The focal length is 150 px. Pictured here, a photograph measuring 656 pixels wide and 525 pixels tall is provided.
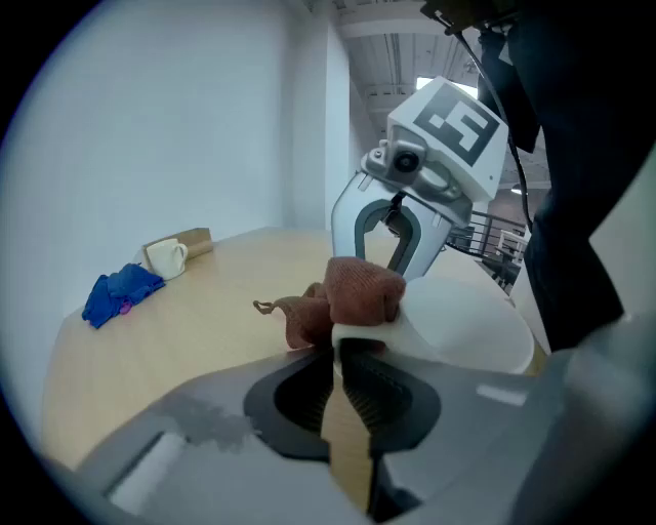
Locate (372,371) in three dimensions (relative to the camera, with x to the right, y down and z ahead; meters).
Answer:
(0.022, 0.055, 0.069)

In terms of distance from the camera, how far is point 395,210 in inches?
4.69

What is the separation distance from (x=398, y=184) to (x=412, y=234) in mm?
40

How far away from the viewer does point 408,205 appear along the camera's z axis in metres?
0.109

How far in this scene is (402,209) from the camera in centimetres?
11.1

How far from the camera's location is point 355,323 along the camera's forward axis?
0.096 metres

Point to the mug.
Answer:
(466,320)

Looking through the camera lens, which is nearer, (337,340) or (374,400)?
(374,400)

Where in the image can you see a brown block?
(195, 243)

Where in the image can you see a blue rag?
(121,291)

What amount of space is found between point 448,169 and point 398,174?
0.039 metres

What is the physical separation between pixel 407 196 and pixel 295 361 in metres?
0.139

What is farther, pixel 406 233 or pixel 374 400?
pixel 406 233

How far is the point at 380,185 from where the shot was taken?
0.110 m

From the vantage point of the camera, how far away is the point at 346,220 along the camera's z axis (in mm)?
113

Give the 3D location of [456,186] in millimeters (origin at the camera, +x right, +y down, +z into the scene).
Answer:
(97, -60, 91)

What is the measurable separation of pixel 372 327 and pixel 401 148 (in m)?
0.123

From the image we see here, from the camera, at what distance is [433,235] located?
107 mm

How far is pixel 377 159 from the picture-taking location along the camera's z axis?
101mm
